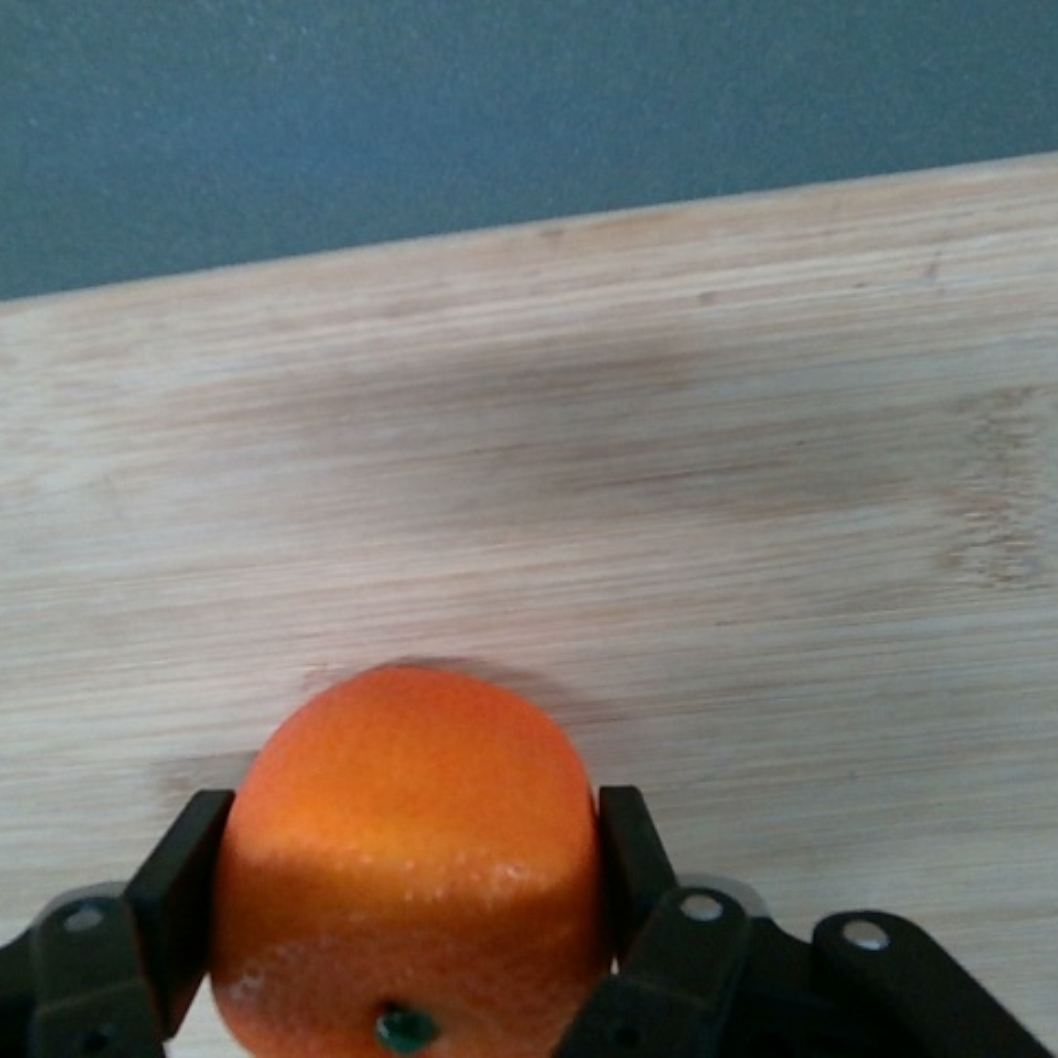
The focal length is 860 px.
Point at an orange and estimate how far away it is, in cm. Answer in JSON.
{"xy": [411, 893], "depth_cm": 11.8}
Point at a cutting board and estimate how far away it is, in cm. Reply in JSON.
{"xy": [783, 483], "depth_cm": 14.7}
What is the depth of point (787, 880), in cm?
17.8
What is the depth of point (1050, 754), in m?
0.165
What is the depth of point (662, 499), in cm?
14.9
